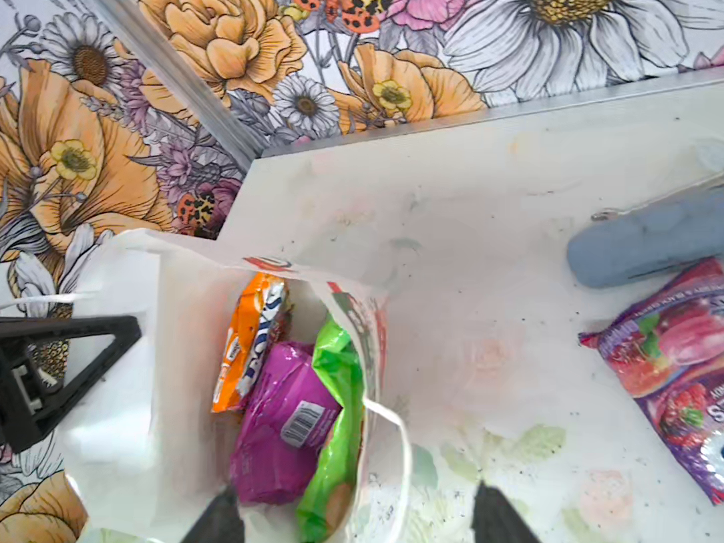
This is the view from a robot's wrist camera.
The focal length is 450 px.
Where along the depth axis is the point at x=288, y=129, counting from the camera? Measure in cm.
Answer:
about 86.0 centimetres
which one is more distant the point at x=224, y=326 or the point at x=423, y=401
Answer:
the point at x=423, y=401
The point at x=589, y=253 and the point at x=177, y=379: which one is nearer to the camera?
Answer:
the point at x=177, y=379
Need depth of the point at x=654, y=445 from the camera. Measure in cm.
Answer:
about 37.5 centimetres
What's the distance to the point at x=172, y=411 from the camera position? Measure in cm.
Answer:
about 32.6 centimetres
